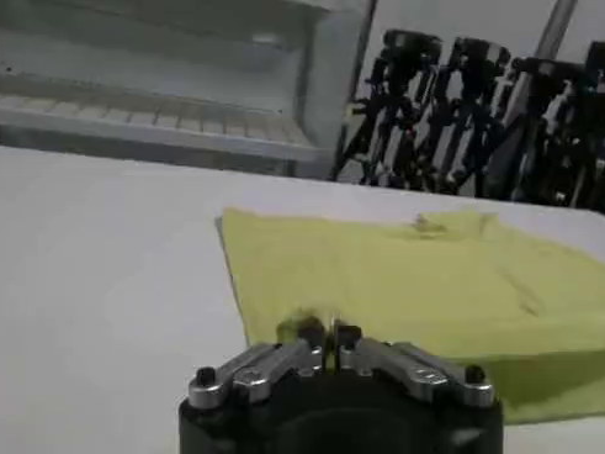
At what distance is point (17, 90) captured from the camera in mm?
1019

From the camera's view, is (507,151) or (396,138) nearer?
(396,138)

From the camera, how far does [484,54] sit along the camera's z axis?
122.0 centimetres

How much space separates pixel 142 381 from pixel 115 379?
0.016 m

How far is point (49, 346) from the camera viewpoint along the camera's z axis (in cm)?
25.2

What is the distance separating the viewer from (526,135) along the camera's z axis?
4.516 feet

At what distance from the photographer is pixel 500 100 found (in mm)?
1512

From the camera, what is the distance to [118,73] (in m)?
1.225

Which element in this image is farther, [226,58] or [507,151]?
[507,151]

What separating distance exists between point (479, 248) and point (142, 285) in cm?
40.3

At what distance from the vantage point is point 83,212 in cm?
41.1

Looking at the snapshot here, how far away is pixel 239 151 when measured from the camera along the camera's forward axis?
1025 millimetres

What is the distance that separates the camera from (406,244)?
48.2 cm

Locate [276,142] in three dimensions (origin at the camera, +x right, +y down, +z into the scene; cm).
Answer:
(-6.5, -21.3, 103.1)

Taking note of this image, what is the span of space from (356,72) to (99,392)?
837 mm

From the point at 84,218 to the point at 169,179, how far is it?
0.148 meters

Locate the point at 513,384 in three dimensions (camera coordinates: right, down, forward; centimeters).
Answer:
(14.6, 10.9, 27.8)

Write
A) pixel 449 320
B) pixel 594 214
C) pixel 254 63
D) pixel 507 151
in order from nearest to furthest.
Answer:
pixel 449 320 < pixel 594 214 < pixel 254 63 < pixel 507 151

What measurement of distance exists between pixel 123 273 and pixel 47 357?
0.323 ft

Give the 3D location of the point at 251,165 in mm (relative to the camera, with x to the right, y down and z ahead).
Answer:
(-170, -205, 1377)

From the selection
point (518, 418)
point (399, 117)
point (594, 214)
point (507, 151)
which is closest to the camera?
point (518, 418)

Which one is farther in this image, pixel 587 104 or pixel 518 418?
pixel 587 104

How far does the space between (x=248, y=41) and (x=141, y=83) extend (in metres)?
0.355
